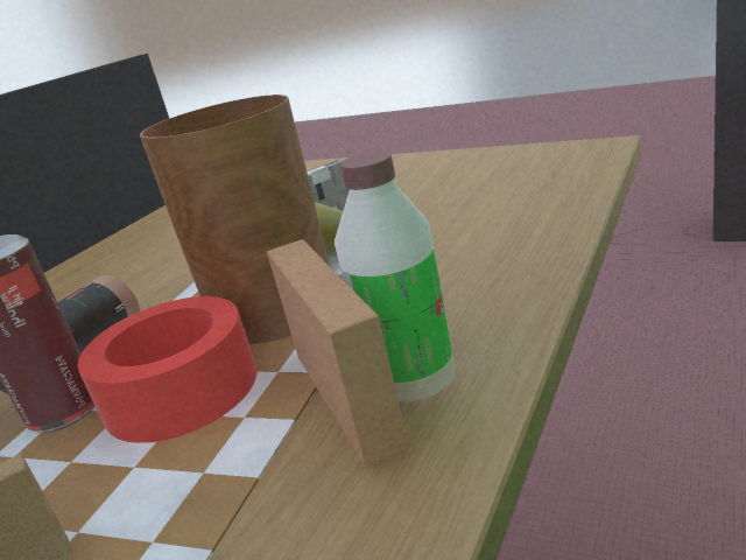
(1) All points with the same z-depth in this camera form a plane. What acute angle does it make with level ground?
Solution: ~65°.
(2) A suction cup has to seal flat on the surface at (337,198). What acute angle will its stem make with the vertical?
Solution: ~90°.
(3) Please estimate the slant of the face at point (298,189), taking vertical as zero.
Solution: ~0°.
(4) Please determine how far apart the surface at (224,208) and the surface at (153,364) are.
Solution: ~12.1 cm.
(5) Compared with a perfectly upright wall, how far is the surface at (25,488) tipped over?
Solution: ~0°.
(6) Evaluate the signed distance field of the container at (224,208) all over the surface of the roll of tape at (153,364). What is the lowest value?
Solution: ~0.7 cm.
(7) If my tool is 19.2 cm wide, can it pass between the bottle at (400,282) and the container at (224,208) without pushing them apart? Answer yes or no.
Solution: No.
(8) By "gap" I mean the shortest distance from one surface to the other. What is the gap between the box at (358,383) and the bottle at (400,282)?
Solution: ~0.4 cm.
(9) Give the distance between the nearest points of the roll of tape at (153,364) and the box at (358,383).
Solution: ~3.2 cm.
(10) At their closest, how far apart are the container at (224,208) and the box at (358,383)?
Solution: ~3.7 cm.
